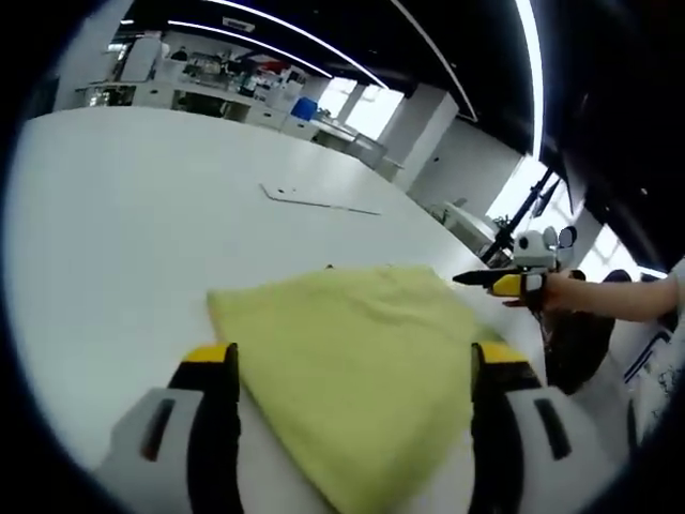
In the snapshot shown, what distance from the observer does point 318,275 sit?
0.236 metres

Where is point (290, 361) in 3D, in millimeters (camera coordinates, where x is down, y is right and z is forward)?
(79, -45, 144)

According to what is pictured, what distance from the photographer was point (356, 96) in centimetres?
540.0

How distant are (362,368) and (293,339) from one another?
0.061m

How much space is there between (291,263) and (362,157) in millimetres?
2718

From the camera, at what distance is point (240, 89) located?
387.8 centimetres

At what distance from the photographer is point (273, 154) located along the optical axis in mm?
528

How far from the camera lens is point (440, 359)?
0.724 ft

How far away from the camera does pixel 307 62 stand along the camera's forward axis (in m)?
4.910

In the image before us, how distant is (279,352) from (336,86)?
7.722 m

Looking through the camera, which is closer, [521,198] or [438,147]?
[521,198]

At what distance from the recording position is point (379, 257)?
35.7cm

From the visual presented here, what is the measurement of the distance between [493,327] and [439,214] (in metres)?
3.089

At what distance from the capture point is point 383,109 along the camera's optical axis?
16.240 ft

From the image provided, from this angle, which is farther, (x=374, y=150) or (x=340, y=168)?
(x=374, y=150)

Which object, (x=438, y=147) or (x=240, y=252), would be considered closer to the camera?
(x=240, y=252)

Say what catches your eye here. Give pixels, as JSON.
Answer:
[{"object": "white table", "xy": [119, 225]}]

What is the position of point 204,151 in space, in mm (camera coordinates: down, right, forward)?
(-201, -299, 351)
